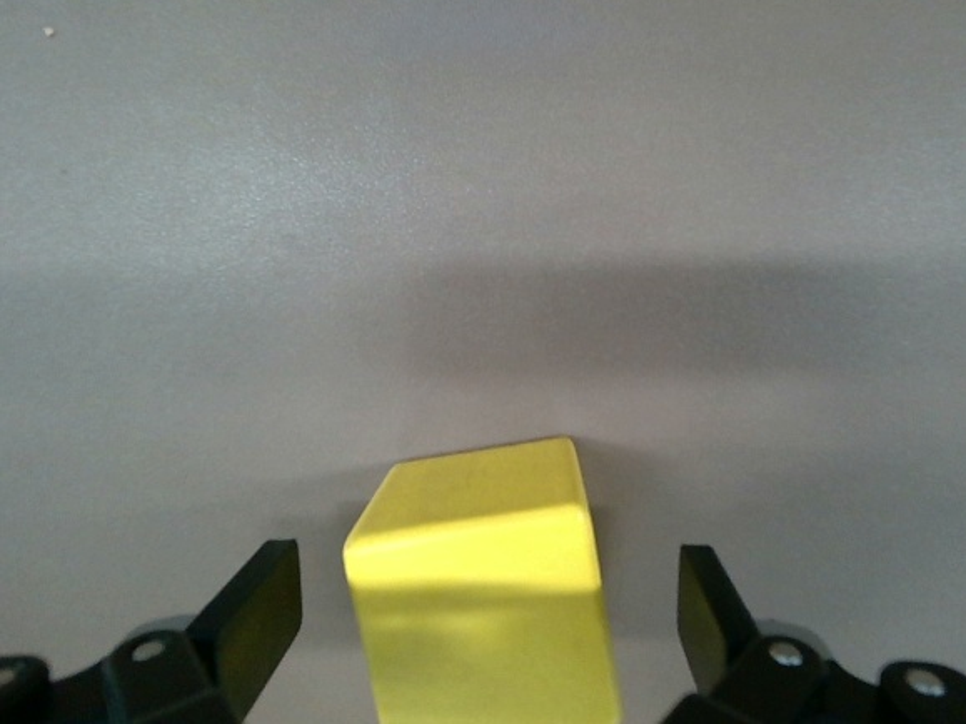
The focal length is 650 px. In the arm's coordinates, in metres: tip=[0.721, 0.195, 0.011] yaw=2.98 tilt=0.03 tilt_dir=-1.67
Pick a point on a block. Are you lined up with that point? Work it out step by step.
Block: at (472, 569)
Spot straight below the gripper: (495, 561)
Offset right in the picture ≈ -0.001 m
Offset up in the picture ≈ 0.015 m
Picture right, in the arm's axes = (cos(yaw), sin(yaw)) = (cos(2.98), sin(2.98)) = (-0.987, 0.161)
Picture up, in the arm's axes = (-sin(yaw), cos(yaw)) = (-0.161, -0.987)
Move = offset right · picture right + offset up · picture up = -0.001 · (-0.987, 0.161) + 0.015 · (-0.161, -0.987) = (-0.001, -0.015) m
Goal = tip + move = (0.721, 0.195) + (-0.001, -0.015) = (0.720, 0.180) m
Length of the move = √((-0.001)² + (-0.015)²) = 0.015 m
Lined up (within 0.02 m)? 0.015 < 0.02, so yes
